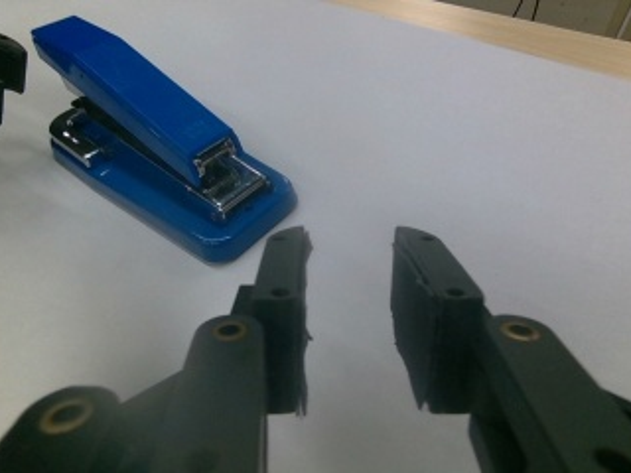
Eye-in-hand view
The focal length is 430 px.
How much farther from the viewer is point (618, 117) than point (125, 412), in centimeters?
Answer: Approx. 15.2 cm
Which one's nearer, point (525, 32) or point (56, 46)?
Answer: Point (56, 46)
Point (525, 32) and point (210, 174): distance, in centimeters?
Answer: Approx. 29.2 cm
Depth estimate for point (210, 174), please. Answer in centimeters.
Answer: Approx. 17.2 cm
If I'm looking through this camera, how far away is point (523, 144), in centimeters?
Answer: Approx. 20.4 cm
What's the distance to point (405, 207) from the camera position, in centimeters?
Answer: Approx. 18.1 cm
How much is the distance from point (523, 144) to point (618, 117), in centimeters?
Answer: Approx. 5.7 cm
